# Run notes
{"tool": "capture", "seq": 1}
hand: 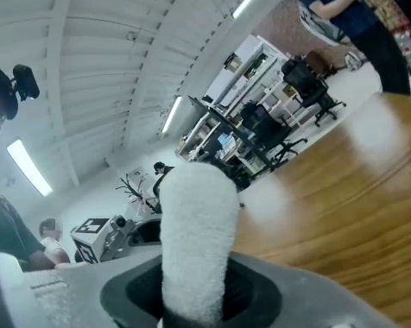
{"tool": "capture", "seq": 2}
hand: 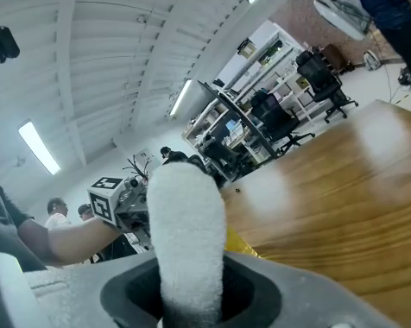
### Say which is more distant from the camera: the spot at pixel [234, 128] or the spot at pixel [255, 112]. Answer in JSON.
{"estimate": "spot at pixel [234, 128]"}

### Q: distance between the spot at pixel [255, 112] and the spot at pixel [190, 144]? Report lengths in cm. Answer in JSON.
{"estimate_cm": 242.1}

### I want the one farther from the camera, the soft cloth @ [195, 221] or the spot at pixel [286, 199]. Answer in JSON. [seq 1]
{"estimate": "spot at pixel [286, 199]"}

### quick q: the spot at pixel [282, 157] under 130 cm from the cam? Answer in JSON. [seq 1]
{"estimate": false}

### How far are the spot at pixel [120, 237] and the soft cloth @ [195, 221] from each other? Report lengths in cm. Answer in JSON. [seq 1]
{"estimate_cm": 18.8}

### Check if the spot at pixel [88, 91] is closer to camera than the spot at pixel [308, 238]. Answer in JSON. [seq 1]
{"estimate": false}

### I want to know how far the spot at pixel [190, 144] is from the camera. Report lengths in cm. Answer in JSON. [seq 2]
{"estimate_cm": 427.9}

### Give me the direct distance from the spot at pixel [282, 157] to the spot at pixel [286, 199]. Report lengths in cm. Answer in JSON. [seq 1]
{"estimate_cm": 213.1}

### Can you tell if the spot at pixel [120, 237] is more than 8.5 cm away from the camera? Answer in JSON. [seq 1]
{"estimate": true}

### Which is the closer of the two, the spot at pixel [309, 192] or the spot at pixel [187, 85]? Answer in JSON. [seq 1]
{"estimate": "spot at pixel [309, 192]"}

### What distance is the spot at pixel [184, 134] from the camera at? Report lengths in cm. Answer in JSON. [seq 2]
{"estimate_cm": 422.8}

